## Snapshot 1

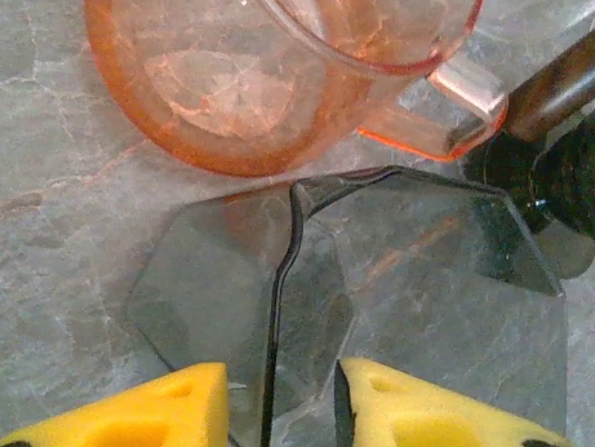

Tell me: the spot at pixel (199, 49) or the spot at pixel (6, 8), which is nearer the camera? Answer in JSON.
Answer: {"result": "spot at pixel (6, 8)"}
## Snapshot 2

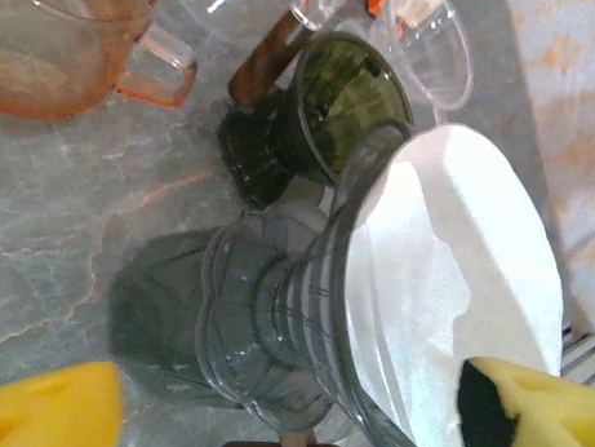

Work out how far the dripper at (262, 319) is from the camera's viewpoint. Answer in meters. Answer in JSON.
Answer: {"result_m": 0.207}
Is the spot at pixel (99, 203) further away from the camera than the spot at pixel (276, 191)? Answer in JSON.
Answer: {"result": false}
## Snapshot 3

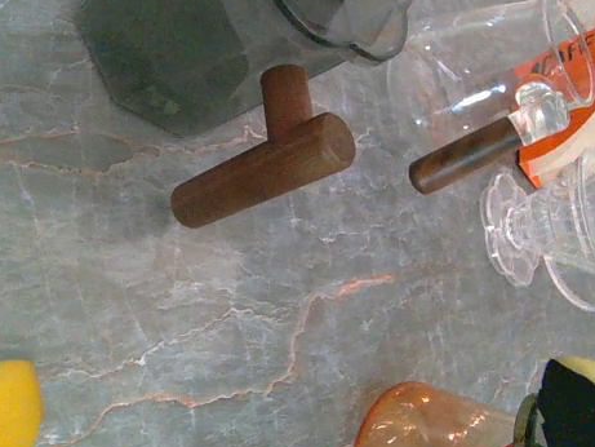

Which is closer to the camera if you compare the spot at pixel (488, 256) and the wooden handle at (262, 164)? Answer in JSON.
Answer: {"result": "wooden handle at (262, 164)"}
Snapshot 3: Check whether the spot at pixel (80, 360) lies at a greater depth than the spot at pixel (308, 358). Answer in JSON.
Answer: {"result": false}
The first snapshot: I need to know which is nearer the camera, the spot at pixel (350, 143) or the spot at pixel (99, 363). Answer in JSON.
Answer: {"result": "spot at pixel (99, 363)"}
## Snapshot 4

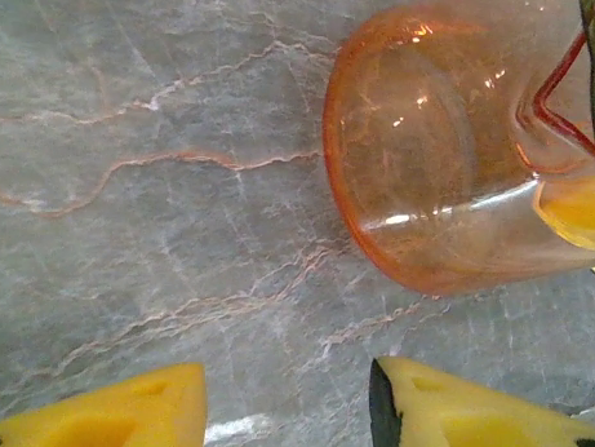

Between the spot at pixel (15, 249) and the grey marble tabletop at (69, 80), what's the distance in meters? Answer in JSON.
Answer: {"result_m": 0.043}
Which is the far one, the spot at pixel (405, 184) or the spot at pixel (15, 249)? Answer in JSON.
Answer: {"result": "spot at pixel (405, 184)"}
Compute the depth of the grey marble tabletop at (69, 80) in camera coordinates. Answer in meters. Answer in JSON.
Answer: {"result_m": 0.121}
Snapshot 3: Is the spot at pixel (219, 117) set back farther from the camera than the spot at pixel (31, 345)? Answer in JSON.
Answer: {"result": true}
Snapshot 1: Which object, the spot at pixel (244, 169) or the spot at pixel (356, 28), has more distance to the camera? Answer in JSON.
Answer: {"result": "spot at pixel (356, 28)"}
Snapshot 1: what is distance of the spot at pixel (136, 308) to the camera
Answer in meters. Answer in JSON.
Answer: {"result_m": 0.163}
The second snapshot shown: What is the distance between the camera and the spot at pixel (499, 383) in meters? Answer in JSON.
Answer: {"result_m": 0.081}
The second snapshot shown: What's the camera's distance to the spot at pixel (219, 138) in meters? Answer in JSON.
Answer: {"result_m": 0.330}
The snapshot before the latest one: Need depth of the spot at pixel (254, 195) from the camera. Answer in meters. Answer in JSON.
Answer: {"result_m": 0.178}
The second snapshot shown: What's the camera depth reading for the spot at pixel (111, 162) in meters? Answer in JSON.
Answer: {"result_m": 0.277}
